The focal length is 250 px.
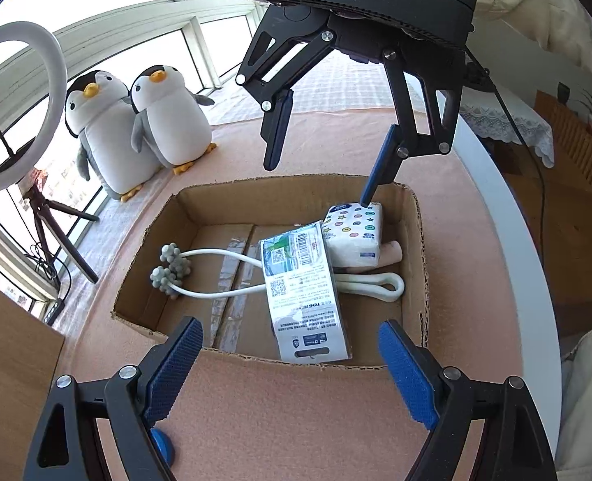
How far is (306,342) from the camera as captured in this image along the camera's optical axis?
0.205m

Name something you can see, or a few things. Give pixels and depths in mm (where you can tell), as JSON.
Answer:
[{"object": "patterned tissue pack", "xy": [357, 232], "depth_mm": 217}, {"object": "cardboard box", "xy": [289, 187], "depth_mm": 280}, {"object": "white carded package", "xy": [305, 294], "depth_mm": 211}, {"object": "ring light", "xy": [14, 104]}, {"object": "white roller massager", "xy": [214, 251], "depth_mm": 271}]

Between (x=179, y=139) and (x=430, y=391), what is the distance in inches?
20.64

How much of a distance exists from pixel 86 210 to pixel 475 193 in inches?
30.76

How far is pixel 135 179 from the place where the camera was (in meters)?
0.474

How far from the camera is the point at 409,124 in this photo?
0.130m

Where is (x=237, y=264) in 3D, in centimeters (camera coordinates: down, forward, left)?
(2.9, 29.1, 6.9)

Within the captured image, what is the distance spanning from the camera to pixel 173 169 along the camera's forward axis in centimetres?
48.2

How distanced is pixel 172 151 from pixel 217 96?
548 mm

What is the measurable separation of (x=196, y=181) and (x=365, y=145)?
0.310 metres

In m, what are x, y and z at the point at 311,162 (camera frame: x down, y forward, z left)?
(-0.125, 0.391, -0.024)

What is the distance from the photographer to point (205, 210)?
0.326m

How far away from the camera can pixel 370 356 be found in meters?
0.199

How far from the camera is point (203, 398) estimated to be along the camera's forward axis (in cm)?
20.0

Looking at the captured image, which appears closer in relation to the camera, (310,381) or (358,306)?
(310,381)

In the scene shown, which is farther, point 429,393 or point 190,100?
point 190,100

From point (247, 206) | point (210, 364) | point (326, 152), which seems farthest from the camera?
point (326, 152)

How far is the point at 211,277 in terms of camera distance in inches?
11.30
